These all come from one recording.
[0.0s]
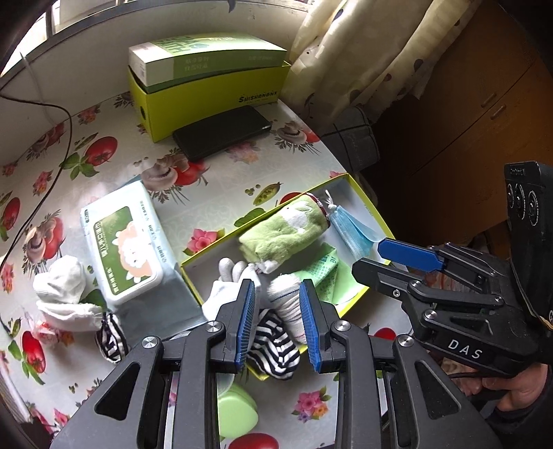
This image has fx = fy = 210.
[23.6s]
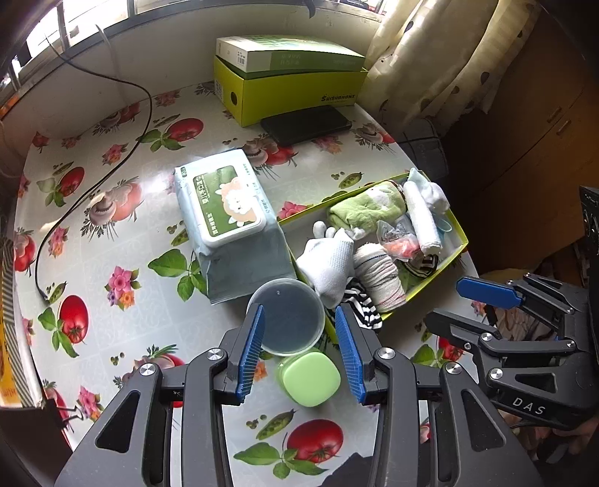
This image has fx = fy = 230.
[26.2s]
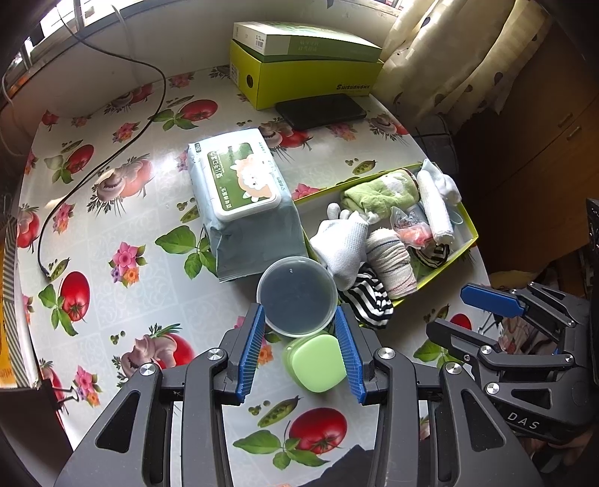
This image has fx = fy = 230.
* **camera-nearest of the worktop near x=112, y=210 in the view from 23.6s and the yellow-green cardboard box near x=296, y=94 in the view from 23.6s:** the worktop
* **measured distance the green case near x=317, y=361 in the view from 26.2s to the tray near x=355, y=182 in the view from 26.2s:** 0.216 m
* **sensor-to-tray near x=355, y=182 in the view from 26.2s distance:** 0.279 m
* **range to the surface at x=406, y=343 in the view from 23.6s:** 0.268 m
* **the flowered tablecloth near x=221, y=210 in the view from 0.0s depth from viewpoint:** 0.277 m
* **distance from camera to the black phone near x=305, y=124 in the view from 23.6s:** 0.366 m
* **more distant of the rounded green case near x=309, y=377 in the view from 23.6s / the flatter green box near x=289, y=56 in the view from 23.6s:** the flatter green box
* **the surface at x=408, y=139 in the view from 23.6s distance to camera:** 0.639 m
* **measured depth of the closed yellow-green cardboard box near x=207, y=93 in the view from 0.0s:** 0.269 m
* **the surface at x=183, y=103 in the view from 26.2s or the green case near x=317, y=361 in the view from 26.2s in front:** the green case near x=317, y=361 in the view from 26.2s
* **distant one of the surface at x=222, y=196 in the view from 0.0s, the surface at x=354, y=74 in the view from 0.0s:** the surface at x=354, y=74 in the view from 0.0s
